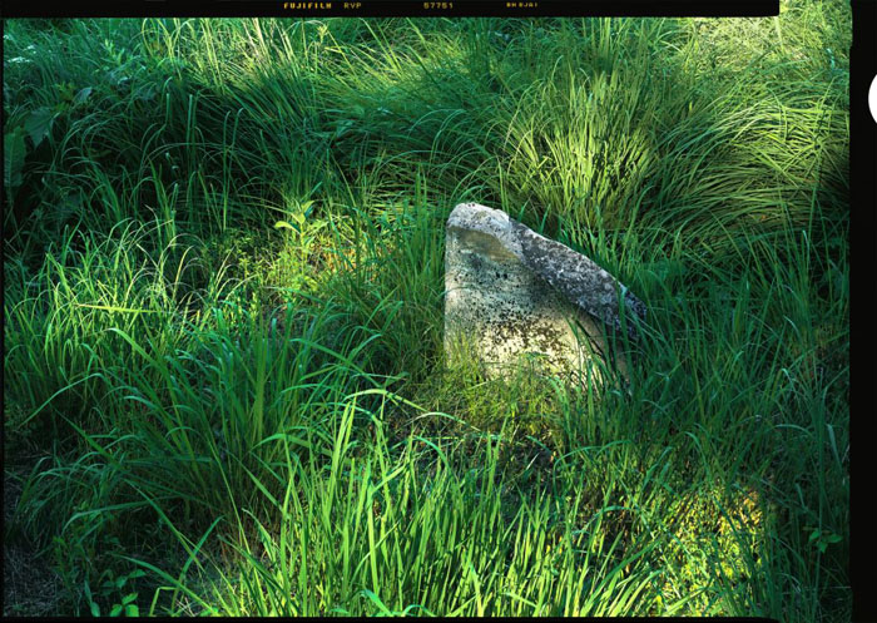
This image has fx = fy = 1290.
> What's the camera's distance to the weathered stone?
A. 3.0 metres
B. 6.5 metres
A
